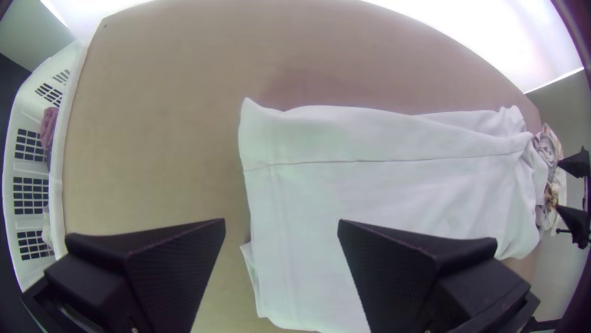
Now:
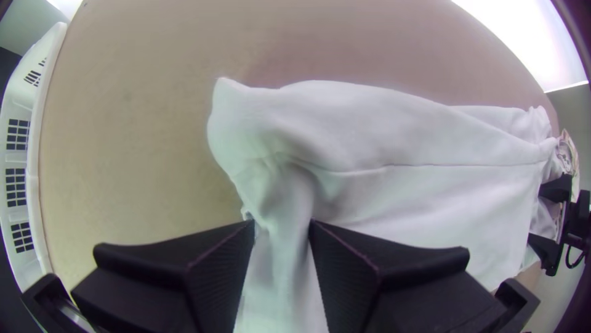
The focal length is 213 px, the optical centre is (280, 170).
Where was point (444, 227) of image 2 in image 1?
[419, 211]
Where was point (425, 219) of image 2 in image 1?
[400, 203]
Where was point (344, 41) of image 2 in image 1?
[330, 72]
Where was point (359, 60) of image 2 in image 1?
[342, 86]
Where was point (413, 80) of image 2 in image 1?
[385, 98]
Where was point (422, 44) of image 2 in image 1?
[393, 67]
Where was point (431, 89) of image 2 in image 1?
[400, 103]
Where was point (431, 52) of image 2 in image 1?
[401, 73]
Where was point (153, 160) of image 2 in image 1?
[188, 163]
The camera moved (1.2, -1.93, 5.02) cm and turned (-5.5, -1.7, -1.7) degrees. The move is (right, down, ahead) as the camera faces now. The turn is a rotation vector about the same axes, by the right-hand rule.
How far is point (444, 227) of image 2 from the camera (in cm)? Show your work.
Same point in image 1: (419, 211)
Lens distortion: too large to triangulate
Depth ≈ 13.6 cm
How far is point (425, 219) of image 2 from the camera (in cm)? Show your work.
Same point in image 1: (400, 203)
Lens distortion: too large to triangulate
Depth ≈ 13.6 cm
